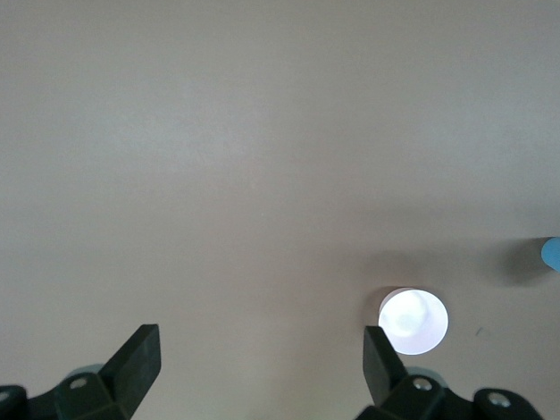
What's the depth to the pink bowl near [413, 321]? Answer in a sentence.

The camera depth at the pink bowl near [413, 321] is 0.627 metres.

Can you tell how far the spot at pixel [409, 96] is from the camera? Answer in a sentence.

From the lens, the spot at pixel [409, 96] is about 0.584 metres away.

Tell me the distance from the viewpoint to the spot at pixel [463, 287]. Answer in a sentence.

The camera sees the spot at pixel [463, 287] at a depth of 0.620 metres.

Guess how far the spot at pixel [164, 245] is from the lens. Answer in a sentence.

The spot at pixel [164, 245] is at a depth of 0.638 metres.

